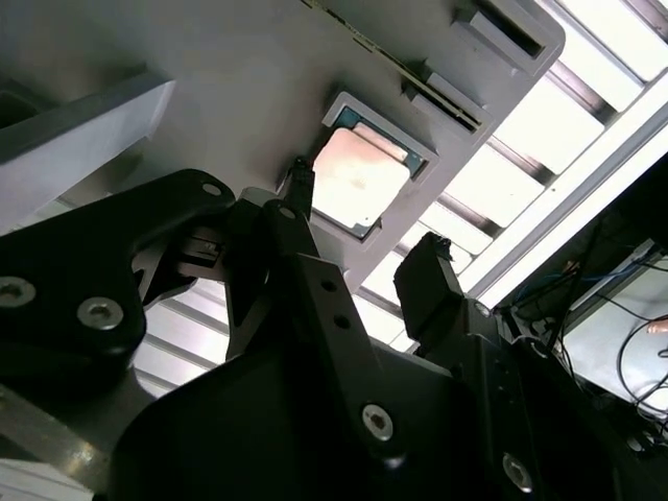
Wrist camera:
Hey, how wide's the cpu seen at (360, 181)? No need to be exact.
approx. 4 cm
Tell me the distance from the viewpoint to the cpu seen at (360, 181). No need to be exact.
approx. 20 cm
